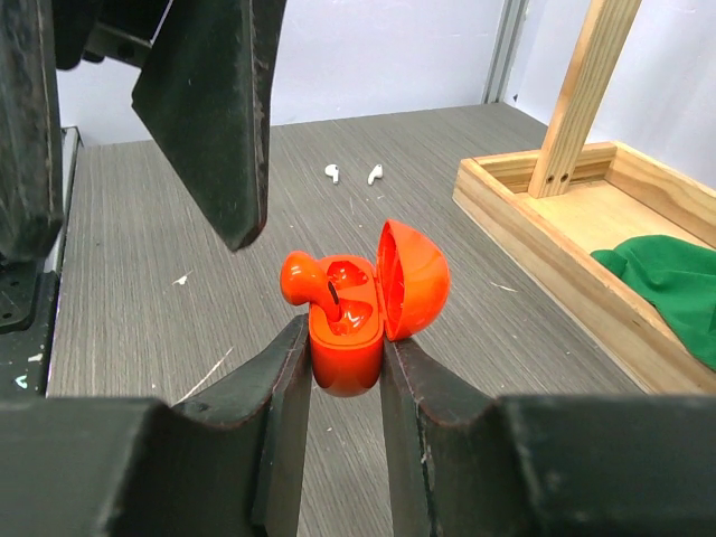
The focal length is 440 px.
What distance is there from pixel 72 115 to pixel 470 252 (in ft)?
1.891

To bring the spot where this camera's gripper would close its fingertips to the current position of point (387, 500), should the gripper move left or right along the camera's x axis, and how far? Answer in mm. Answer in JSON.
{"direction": "right", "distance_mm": 23}

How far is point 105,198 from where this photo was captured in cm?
48.6

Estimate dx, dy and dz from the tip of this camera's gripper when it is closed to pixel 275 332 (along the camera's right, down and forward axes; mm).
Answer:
(-58, 29, 199)

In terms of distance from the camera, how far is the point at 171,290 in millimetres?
380

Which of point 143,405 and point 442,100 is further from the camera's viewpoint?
point 442,100

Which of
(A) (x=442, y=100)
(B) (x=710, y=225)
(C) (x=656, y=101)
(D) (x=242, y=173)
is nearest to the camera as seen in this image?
(D) (x=242, y=173)

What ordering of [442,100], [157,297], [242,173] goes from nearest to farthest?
[242,173]
[157,297]
[442,100]

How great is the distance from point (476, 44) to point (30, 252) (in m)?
0.849

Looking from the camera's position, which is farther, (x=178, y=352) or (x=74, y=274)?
(x=74, y=274)

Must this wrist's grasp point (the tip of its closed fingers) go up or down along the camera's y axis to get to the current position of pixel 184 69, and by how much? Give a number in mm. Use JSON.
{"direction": "up", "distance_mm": 77}

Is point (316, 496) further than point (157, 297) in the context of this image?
No

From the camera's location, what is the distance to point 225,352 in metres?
0.331

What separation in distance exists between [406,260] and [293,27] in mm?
643

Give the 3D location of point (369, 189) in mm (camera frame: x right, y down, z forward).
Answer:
(21, -101, 528)

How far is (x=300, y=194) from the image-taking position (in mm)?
513

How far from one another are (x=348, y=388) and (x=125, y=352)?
26.8cm

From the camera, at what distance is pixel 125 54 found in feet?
0.476

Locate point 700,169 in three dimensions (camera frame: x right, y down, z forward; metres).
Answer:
(0.442, -0.132, 0.551)

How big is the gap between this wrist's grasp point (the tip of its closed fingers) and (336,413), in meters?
0.166

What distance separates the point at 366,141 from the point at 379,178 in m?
0.110

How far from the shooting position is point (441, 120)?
0.716 m

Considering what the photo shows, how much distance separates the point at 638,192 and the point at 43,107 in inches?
23.87

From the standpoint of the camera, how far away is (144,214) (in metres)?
0.466

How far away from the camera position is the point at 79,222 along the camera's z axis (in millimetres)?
450

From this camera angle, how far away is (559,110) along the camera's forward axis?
462 millimetres

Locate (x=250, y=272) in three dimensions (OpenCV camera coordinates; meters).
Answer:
(-0.093, -0.001, 0.402)
